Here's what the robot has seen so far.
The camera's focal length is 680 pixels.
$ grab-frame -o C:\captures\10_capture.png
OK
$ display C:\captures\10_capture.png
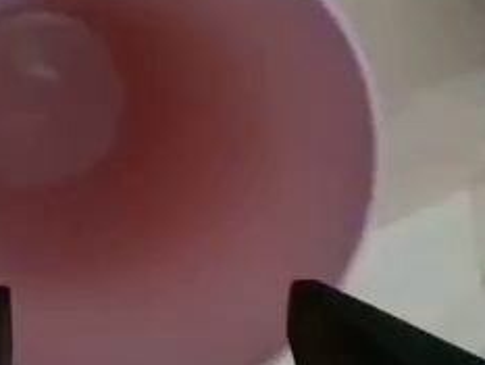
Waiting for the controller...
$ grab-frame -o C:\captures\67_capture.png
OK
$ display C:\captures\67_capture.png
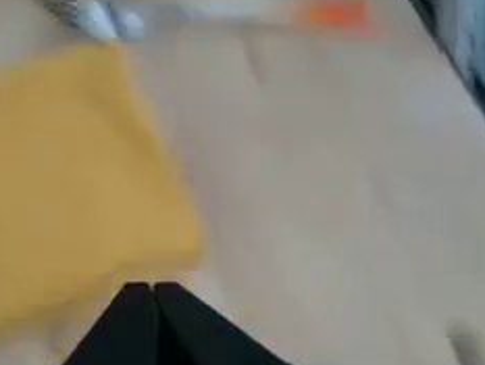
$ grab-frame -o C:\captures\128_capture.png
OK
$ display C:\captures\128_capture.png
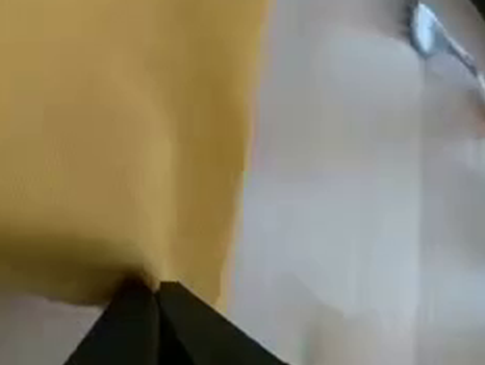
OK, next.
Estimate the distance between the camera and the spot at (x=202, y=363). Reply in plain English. The camera is separated from the spot at (x=202, y=363) by 78 mm.
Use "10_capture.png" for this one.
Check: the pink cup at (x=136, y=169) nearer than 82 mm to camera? nope
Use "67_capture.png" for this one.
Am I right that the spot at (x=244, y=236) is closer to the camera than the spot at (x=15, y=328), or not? nope
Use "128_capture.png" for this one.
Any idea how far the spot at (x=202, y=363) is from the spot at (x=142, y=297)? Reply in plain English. The straight-line distance between the spot at (x=202, y=363) and the spot at (x=142, y=297) is 23 mm.
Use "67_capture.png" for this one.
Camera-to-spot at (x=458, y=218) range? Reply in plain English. Along the camera's viewing axis, the spot at (x=458, y=218) is 329 mm out.
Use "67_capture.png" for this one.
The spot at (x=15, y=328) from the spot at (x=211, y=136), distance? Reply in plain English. The straight-line distance between the spot at (x=15, y=328) and the spot at (x=211, y=136) is 122 mm.
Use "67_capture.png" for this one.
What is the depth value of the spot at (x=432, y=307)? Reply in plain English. From the lens, the spot at (x=432, y=307) is about 297 mm away.
